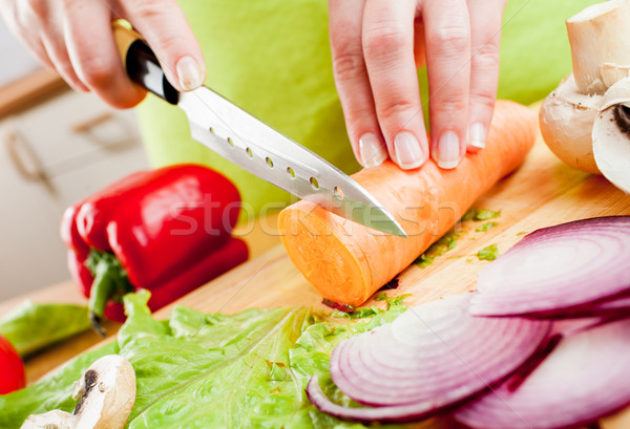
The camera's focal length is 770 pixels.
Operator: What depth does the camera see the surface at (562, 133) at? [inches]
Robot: 10.8 inches from the camera.
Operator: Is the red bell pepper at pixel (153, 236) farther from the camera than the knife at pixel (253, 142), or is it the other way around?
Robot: That would be the red bell pepper.
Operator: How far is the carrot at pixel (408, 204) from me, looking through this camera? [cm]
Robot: The depth is 27.5 centimeters.
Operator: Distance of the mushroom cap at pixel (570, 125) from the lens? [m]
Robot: Its depth is about 0.269 meters.
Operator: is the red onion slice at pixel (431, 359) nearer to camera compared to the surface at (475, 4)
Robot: yes
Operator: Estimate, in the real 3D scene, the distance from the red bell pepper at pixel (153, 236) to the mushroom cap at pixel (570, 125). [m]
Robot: Best guess: 0.189 meters.
